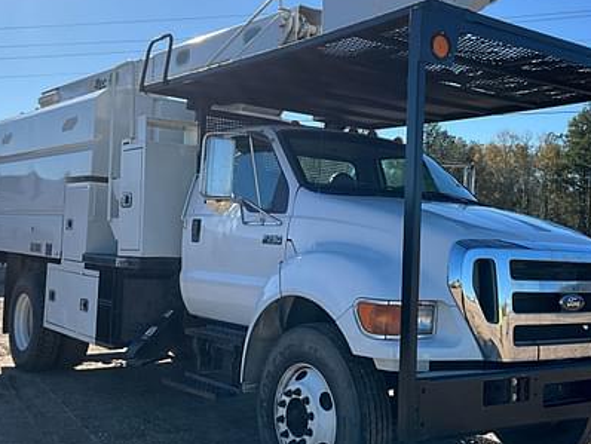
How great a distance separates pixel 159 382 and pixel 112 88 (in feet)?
10.2

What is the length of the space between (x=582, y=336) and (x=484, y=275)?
85 cm

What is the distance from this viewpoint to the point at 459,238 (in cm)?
459

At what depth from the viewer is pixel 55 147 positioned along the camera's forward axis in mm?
8627

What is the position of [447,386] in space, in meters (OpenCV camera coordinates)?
(0.77, 0.84, 4.02)

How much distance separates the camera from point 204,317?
21.7ft

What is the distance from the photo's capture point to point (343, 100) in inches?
278

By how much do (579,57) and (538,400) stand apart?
2.16 metres

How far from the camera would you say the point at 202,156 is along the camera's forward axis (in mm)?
6580

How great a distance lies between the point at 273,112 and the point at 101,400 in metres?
3.21

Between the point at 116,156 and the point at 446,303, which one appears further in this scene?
the point at 116,156

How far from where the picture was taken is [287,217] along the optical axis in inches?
218

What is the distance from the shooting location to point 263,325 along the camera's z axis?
5377mm

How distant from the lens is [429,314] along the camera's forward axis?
4468mm

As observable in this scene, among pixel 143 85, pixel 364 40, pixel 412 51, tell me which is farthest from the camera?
pixel 143 85

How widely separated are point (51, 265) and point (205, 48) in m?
2.87

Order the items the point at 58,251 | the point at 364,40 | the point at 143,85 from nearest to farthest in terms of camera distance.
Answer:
the point at 364,40 → the point at 143,85 → the point at 58,251

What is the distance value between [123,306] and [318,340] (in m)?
2.93

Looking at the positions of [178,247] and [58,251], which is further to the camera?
[58,251]

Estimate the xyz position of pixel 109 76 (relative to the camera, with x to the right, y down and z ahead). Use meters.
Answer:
(-2.02, -1.58, 8.73)

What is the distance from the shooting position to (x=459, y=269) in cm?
443

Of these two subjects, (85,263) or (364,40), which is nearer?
(364,40)

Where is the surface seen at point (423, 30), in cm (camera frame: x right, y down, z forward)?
(68, -101, 416)
